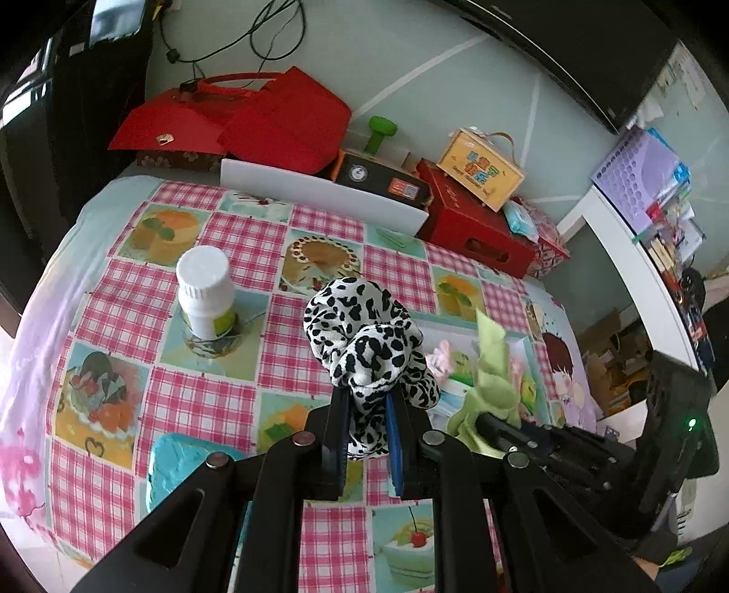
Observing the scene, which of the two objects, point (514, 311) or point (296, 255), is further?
point (514, 311)

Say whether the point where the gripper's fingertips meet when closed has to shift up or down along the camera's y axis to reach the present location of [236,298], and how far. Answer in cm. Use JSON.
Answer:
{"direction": "up", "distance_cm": 5.4}

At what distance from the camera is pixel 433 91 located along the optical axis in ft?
1.734

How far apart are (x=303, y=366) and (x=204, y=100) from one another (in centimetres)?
59.5

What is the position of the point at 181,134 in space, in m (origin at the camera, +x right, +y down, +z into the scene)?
(-0.352, -0.347, 0.373)

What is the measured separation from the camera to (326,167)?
45.2 cm

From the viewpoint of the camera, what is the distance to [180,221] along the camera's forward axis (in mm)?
333

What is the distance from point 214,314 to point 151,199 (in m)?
0.291

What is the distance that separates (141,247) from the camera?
0.288 m

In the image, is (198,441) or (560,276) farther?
(560,276)

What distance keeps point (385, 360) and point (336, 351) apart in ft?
0.072

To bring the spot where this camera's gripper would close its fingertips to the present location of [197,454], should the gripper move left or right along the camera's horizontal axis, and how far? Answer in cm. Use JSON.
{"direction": "left", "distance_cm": 11.6}

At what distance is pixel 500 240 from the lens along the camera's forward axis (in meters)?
0.616

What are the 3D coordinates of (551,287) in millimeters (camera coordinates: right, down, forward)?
(891, -124, 1103)

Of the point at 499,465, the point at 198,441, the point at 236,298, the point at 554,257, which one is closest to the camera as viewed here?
the point at 499,465

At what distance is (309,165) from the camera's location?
1.418ft

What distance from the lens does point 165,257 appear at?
299mm

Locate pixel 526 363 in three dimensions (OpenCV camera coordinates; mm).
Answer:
(290, 88, 432)

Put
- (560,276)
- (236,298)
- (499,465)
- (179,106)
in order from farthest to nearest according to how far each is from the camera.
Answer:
(560,276) → (179,106) → (236,298) → (499,465)

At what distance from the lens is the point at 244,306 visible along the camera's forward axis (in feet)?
1.044

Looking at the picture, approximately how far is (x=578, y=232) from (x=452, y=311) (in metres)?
0.890

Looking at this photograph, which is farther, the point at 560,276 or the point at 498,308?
the point at 560,276

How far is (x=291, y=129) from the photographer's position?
0.388m

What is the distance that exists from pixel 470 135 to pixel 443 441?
697 mm

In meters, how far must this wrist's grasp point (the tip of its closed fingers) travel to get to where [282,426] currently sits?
0.176

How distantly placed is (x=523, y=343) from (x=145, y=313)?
22.97 inches

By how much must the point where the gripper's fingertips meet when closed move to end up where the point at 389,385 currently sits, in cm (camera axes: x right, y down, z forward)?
(1.0, -0.8, -2.8)
